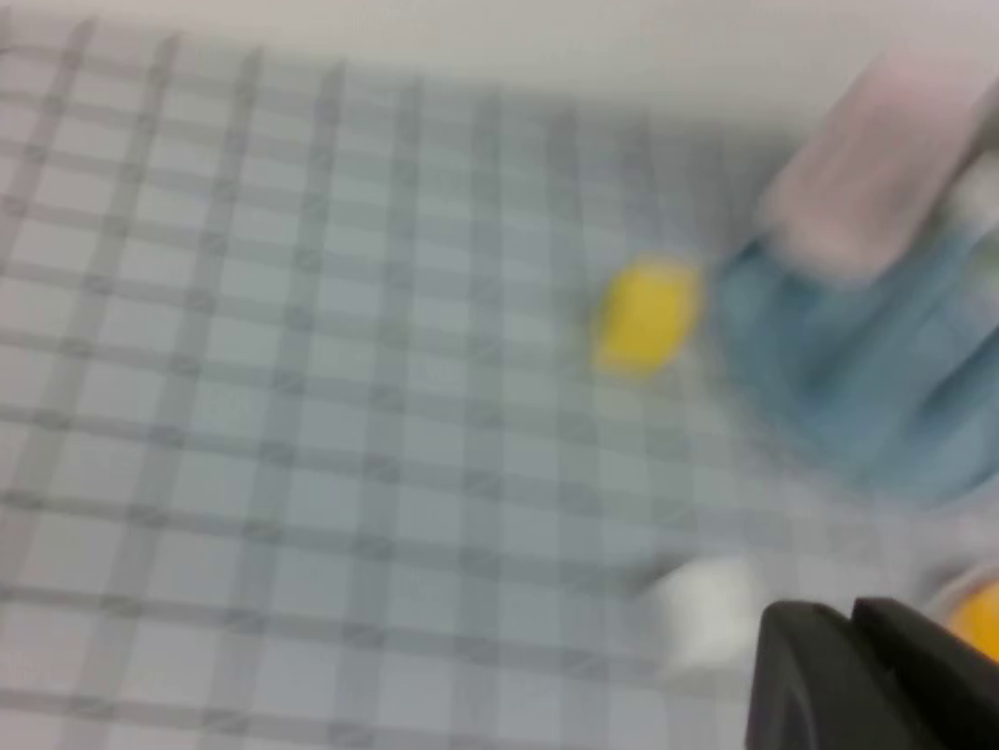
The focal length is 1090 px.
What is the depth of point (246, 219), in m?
0.648
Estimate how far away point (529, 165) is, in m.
0.747
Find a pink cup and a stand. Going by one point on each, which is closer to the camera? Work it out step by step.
Pink cup: at (874, 180), depth ≈ 56.2 cm
Stand: at (874, 386), depth ≈ 64.4 cm
Depths: 56.2 < 64.4
Answer: pink cup
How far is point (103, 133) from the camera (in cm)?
66.4
